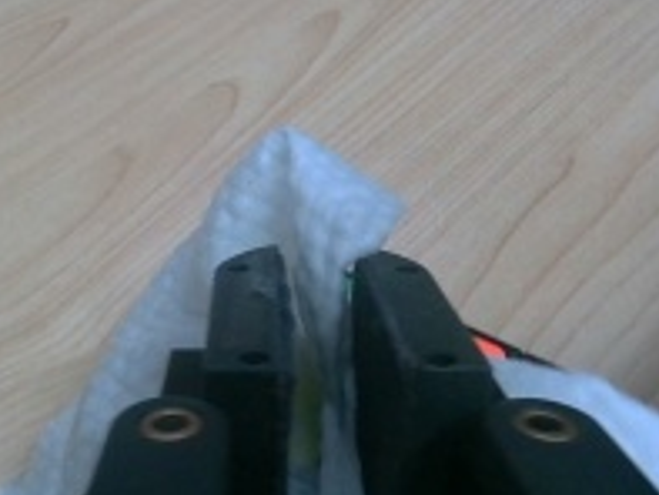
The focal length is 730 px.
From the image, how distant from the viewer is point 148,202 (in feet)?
0.655

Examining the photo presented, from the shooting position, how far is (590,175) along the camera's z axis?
0.220 metres

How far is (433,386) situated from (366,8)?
0.681 ft

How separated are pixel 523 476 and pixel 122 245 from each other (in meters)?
0.148

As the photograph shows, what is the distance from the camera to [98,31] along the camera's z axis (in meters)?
0.241

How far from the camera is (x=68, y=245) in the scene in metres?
0.188

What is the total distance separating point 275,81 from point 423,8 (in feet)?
0.209

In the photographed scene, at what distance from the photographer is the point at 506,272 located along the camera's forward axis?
0.197 m

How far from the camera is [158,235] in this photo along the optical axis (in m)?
0.193

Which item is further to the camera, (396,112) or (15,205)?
(396,112)

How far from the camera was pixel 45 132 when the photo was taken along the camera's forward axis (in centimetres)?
21.2

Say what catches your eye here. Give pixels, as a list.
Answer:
- white paper towel [299, 195]

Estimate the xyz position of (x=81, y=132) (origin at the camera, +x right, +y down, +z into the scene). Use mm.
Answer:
(-74, -35, 213)

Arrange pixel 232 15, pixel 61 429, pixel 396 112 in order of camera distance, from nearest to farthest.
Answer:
pixel 61 429
pixel 396 112
pixel 232 15

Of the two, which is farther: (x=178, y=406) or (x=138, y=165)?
(x=138, y=165)

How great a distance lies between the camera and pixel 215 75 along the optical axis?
23.2cm

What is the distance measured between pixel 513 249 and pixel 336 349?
118mm

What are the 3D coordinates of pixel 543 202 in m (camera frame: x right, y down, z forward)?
(0.059, -0.012, 0.213)
